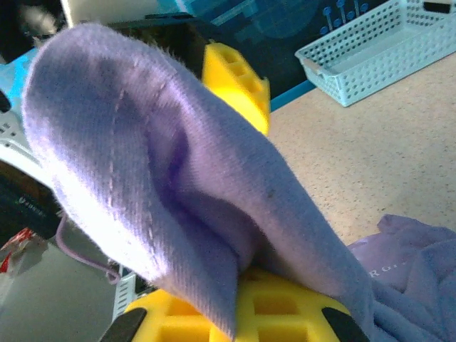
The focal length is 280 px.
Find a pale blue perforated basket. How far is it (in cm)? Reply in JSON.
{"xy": [390, 25], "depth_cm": 68.9}
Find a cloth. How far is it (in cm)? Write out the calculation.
Location: (154, 165)
Endpoints: (163, 288), (280, 155)
Apparent span = √((280 - 163)² + (288 - 155)²) = 177 px
Real span ≈ 3.7 cm
Distance = focal length · real span / apparent span = 280 · 3.7 / 177 = 5.9 cm
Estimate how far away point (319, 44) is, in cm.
68.6
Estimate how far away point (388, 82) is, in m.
0.564
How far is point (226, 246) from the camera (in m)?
0.066
